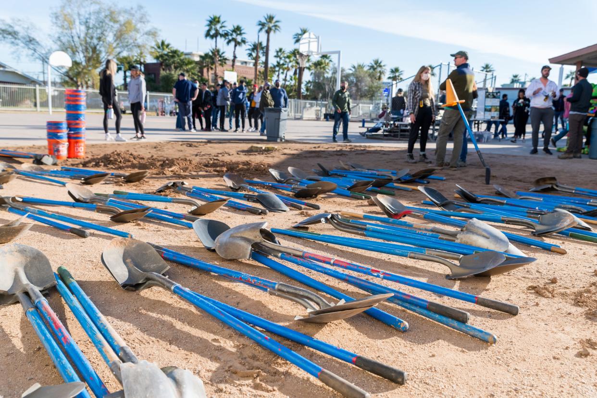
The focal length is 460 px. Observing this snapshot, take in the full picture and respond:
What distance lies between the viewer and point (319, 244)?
3807 millimetres

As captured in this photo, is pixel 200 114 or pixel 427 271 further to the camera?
pixel 200 114

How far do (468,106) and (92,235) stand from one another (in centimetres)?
661

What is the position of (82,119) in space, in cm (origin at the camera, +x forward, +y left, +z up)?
(844, 394, 145)

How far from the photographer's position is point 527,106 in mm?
16797

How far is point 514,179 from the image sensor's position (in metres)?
7.58

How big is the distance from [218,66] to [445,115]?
58.2 metres

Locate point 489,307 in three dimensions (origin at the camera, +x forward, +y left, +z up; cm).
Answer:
(251, -104, -59)

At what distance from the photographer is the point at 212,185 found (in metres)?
6.36

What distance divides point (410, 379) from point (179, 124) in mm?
15589

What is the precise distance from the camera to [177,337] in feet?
7.26

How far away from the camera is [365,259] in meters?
3.46

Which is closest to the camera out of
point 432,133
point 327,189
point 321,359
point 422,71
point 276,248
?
point 321,359

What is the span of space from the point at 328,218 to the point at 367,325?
177 cm

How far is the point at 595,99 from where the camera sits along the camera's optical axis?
436 inches

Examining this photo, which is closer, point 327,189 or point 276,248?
point 276,248

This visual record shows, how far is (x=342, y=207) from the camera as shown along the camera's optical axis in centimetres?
533

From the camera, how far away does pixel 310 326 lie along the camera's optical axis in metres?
2.35

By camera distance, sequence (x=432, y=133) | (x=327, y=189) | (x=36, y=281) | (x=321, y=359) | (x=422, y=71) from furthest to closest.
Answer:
(x=432, y=133) → (x=422, y=71) → (x=327, y=189) → (x=36, y=281) → (x=321, y=359)

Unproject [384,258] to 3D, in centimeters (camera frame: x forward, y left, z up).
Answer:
(349, -65, -45)

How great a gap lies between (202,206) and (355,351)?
2.61 m

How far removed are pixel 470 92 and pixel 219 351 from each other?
7097mm
